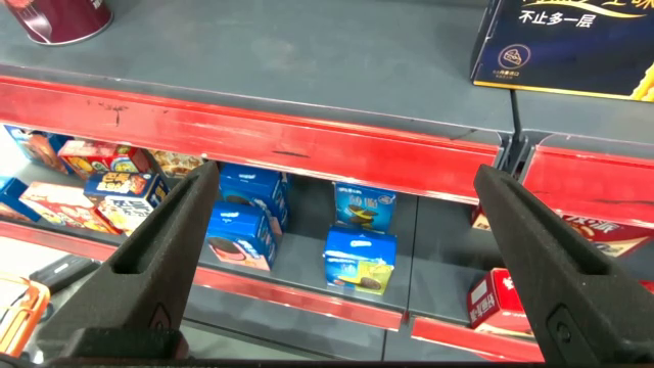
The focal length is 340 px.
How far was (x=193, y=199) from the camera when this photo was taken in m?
0.099

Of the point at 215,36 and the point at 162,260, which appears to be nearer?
the point at 162,260

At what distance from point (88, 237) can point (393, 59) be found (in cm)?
68.1

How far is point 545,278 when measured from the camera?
0.084 metres

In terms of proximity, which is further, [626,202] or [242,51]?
[242,51]

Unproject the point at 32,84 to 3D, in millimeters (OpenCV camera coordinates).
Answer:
(-222, -75, 251)

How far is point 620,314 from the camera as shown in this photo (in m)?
0.067

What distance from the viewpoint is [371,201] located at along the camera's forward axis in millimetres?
536

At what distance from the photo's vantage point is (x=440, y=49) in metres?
0.249

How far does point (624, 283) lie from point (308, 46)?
0.778 feet

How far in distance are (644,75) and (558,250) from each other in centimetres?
18.1

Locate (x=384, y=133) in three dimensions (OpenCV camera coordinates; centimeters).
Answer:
(3.7, -3.1, 20.5)

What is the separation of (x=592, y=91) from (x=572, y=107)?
0.056 feet

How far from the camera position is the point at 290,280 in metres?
0.577

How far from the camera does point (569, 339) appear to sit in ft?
0.249

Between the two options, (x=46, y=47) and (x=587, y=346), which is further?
(x=46, y=47)

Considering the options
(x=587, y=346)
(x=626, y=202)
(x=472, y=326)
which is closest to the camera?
(x=587, y=346)

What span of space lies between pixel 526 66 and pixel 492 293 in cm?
35.1

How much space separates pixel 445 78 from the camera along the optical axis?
227 mm

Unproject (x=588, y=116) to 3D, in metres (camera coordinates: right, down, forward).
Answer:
(0.157, -0.040, 0.197)

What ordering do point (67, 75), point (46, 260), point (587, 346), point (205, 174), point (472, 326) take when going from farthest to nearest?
point (46, 260) > point (472, 326) > point (67, 75) > point (205, 174) > point (587, 346)

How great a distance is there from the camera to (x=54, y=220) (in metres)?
0.635

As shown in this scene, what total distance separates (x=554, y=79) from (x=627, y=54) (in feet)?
0.112
